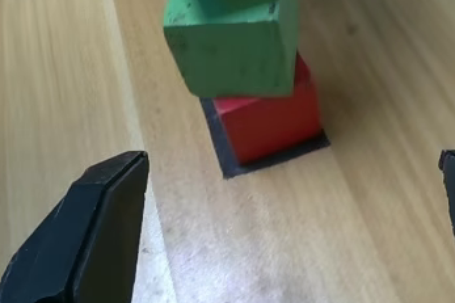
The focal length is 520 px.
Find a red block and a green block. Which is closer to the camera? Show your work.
Red block: at (264, 126), depth ≈ 21.3 cm
Green block: at (231, 12), depth ≈ 17.3 cm
Comparison: 17.3 < 21.3
Closer: green block
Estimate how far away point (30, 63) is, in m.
0.283
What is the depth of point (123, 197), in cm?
10.6
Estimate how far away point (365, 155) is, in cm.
21.9
